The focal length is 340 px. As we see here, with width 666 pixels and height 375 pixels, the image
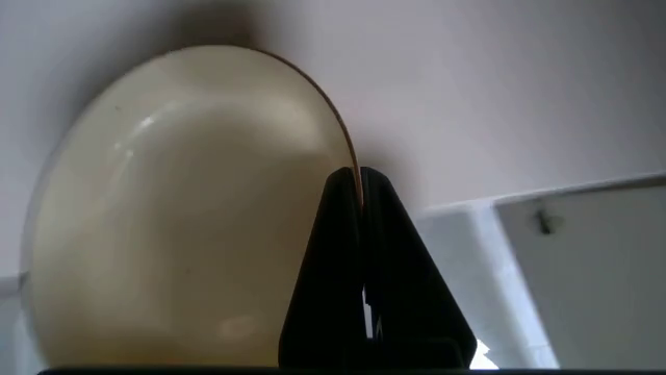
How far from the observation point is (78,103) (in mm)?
181

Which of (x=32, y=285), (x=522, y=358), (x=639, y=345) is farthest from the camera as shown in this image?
(x=522, y=358)

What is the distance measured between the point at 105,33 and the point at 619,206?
325 millimetres

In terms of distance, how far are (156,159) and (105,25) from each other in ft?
0.272

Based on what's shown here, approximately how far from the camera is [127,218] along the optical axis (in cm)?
16.1

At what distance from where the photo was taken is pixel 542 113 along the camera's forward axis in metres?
0.158

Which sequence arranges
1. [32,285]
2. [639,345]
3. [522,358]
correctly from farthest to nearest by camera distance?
[522,358] > [639,345] > [32,285]

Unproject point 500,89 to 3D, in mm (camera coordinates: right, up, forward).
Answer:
(80, 46, 160)

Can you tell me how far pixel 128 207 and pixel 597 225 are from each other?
302 mm

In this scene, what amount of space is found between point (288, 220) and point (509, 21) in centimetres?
13.9

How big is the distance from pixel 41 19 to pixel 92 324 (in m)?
0.163

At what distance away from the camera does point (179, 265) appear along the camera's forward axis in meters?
0.160

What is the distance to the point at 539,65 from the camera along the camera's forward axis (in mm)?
158

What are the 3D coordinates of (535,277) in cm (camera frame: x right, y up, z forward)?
(21.6, -9.6, 35.9)

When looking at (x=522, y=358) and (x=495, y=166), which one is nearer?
(x=495, y=166)

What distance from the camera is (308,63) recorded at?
0.170m

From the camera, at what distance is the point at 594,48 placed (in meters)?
0.155

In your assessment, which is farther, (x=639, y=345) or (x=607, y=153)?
(x=639, y=345)

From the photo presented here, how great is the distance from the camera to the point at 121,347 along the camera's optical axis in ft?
0.466

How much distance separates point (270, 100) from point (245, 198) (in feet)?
0.154

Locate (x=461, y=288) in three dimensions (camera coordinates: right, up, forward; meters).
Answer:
(0.200, -0.155, 0.523)

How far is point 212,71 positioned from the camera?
0.503 feet
